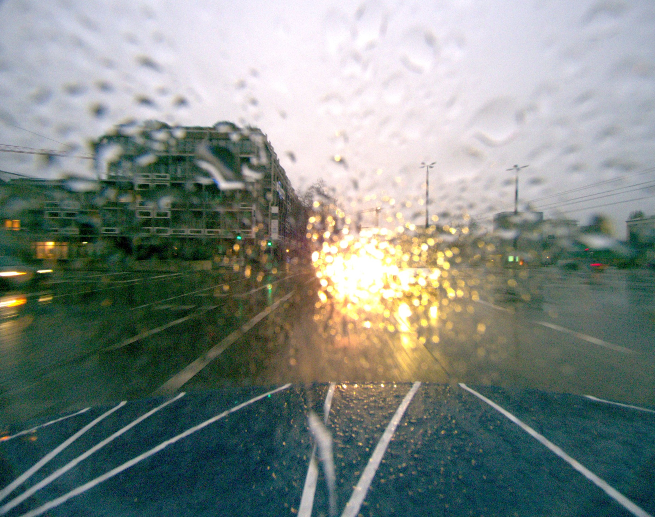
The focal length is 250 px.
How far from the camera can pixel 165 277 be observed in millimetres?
16805

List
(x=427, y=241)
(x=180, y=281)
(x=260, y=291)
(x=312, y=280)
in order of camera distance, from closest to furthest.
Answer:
1. (x=260, y=291)
2. (x=312, y=280)
3. (x=180, y=281)
4. (x=427, y=241)

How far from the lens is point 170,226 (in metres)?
41.3

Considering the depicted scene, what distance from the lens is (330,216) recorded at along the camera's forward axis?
4653 centimetres

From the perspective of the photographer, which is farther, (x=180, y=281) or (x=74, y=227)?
(x=74, y=227)

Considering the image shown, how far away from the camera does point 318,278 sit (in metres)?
17.1

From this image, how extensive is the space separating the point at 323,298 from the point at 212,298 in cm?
431

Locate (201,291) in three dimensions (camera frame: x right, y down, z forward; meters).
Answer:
(-5.65, 1.49, 11.49)

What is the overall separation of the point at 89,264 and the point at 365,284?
22.1 meters

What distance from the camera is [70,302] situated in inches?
359

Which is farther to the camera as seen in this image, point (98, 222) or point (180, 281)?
point (98, 222)

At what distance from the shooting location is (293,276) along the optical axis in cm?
1754

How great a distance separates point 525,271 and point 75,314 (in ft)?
131

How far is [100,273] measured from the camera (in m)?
18.4

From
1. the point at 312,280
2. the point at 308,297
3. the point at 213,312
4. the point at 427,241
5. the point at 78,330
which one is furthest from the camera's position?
the point at 427,241

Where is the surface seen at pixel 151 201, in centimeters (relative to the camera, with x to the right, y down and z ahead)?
(-2590, -840, 3760)

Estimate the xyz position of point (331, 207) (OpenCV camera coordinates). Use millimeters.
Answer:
(766, -9569, 46988)

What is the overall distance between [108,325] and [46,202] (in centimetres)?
392

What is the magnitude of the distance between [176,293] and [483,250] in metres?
80.4

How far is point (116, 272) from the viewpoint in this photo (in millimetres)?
19011

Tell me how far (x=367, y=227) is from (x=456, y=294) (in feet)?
82.9

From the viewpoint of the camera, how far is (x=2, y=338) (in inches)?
210

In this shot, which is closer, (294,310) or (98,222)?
(294,310)
